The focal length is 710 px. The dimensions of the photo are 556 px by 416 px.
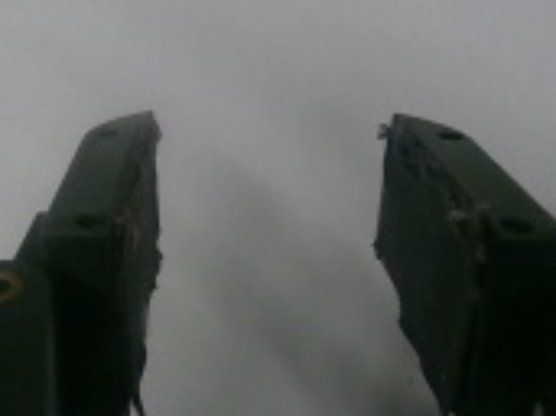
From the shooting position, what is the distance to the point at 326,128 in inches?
6.28

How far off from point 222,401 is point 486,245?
0.077 metres

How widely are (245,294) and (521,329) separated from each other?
75 millimetres

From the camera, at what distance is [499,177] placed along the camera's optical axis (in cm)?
8.6

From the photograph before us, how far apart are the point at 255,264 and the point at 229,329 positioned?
0.56 inches

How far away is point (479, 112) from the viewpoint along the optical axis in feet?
0.524

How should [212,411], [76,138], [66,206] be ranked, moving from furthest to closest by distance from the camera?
[76,138], [212,411], [66,206]

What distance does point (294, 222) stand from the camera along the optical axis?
15.1 centimetres

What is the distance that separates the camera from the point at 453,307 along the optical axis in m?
0.082

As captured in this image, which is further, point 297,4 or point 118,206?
point 297,4

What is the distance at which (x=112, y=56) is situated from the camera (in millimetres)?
169

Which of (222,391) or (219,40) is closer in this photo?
(222,391)

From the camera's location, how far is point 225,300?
145mm

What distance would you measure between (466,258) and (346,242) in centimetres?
7.2

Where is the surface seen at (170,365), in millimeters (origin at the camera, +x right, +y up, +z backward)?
(-21, -31, -141)

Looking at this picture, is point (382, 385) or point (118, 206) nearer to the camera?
point (118, 206)

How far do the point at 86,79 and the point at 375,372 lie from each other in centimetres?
9.3

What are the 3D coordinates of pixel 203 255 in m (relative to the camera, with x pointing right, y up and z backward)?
(-0.016, -0.010, -0.149)

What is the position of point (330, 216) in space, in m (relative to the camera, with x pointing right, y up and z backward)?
(0.010, -0.001, -0.152)

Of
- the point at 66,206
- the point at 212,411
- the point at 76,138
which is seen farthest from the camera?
the point at 76,138

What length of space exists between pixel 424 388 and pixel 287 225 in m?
0.041

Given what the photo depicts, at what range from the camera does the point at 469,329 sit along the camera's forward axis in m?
0.079

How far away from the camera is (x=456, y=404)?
8.3 centimetres
